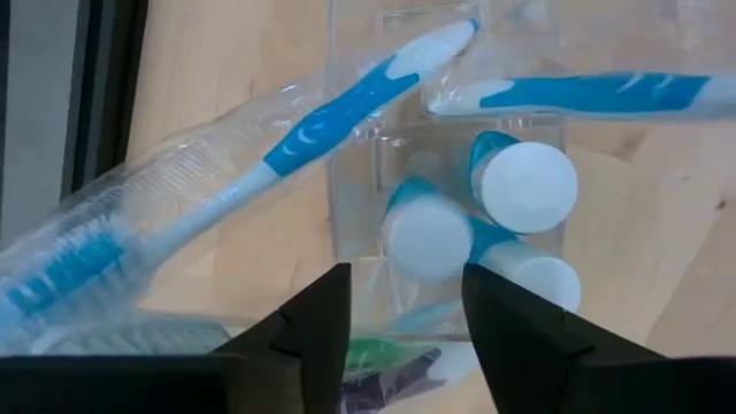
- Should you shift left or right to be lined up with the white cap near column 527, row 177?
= right
